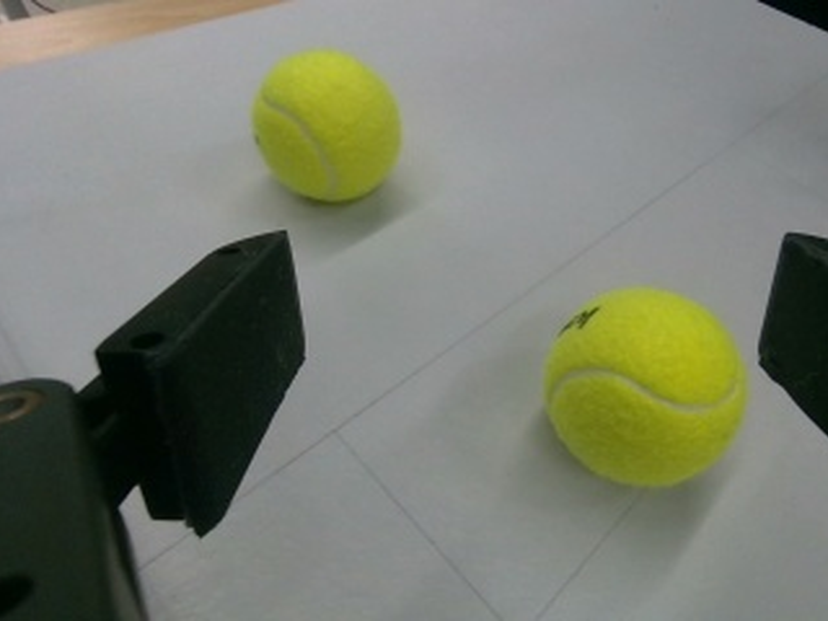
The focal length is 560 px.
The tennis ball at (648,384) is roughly 6 centimeters across.
